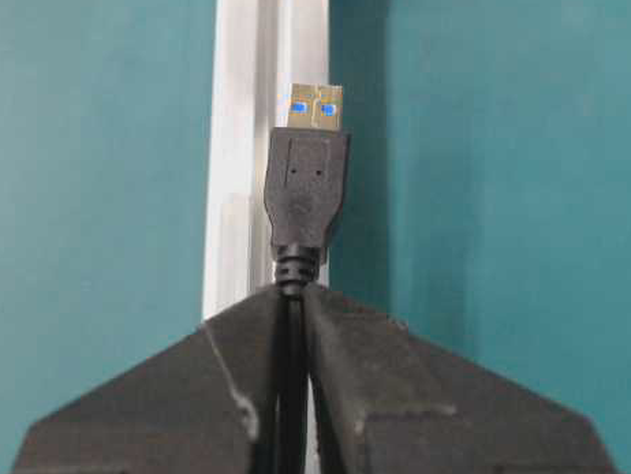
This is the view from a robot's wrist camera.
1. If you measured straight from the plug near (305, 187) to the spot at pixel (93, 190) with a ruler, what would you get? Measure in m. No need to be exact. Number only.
0.10
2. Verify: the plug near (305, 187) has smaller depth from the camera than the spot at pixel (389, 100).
Yes.
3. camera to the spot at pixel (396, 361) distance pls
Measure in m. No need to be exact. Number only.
0.10
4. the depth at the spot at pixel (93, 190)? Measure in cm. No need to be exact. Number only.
24
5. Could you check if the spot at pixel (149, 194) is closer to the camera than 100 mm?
No.
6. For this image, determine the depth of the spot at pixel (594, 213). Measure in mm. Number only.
258
